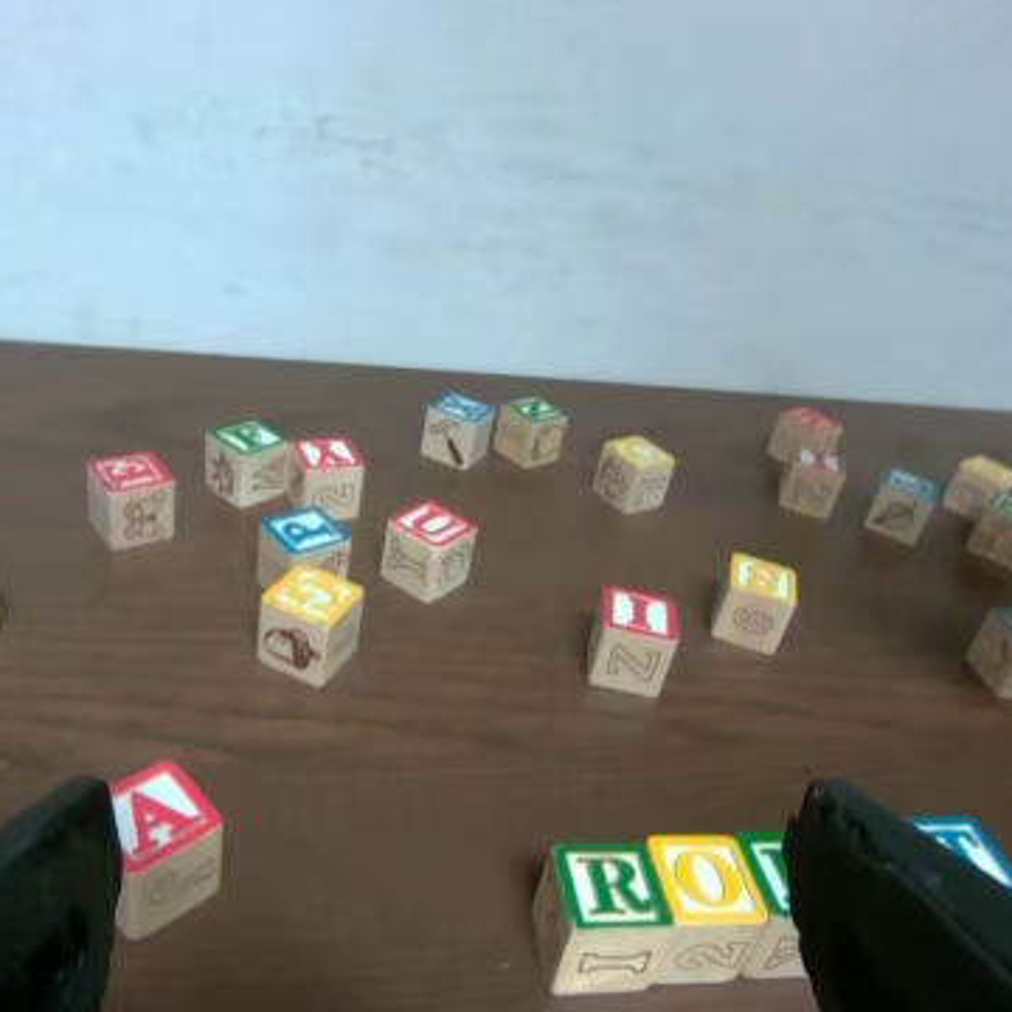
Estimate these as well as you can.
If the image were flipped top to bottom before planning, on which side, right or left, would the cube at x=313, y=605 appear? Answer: Left.
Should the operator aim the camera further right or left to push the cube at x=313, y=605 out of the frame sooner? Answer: Right.
